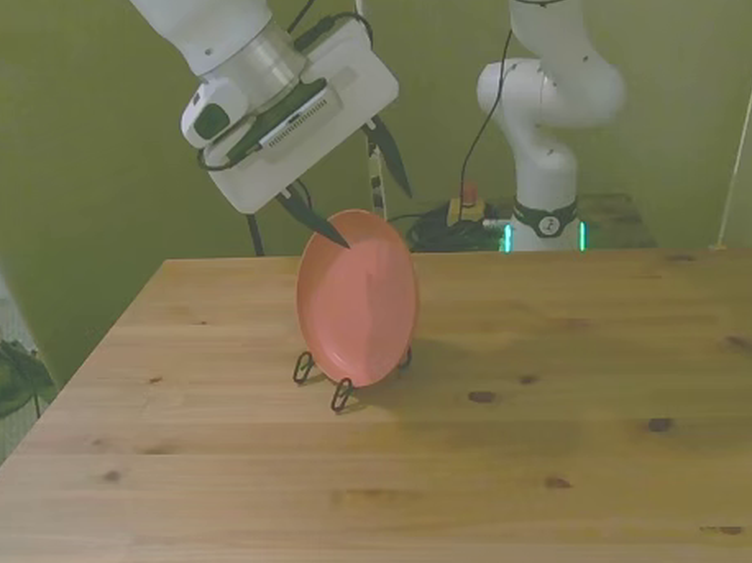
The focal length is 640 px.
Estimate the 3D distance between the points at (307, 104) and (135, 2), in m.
0.156
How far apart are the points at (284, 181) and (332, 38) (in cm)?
14.0
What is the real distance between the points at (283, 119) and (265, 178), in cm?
5.9
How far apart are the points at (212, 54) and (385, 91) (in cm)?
15.9
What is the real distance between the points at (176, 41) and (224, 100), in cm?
5.7
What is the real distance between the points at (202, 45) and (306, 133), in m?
0.118
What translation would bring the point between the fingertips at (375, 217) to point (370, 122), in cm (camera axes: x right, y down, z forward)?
0.3, -8.5, -6.5
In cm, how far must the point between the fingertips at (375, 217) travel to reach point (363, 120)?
10.9
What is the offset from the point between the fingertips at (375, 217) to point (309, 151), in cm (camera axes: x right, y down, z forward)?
-5.4, -5.3, -8.0
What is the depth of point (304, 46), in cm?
58.0
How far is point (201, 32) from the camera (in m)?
0.515
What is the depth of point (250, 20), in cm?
52.8
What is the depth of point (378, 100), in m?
0.616
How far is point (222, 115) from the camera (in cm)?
55.6
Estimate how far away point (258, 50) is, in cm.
53.4
